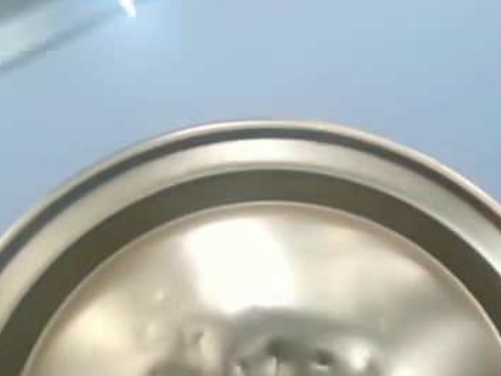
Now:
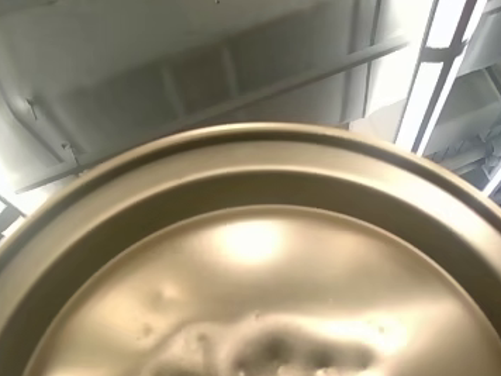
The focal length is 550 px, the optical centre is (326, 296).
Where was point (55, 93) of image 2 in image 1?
out of view
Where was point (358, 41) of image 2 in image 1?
out of view
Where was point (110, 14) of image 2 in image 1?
out of view
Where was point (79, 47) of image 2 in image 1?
out of view
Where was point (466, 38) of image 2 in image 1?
out of view
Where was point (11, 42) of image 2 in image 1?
out of view
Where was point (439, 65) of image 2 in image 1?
out of view
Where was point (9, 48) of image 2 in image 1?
out of view
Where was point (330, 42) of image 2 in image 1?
out of view
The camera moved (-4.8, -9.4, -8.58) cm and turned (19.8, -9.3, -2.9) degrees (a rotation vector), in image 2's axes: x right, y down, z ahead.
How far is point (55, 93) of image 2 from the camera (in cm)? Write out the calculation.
Match in image 1: out of view, so can't triangulate
Depth: about 180.9 cm
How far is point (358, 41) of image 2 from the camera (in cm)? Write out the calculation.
Match in image 1: out of view, so can't triangulate
Depth: about 221.9 cm
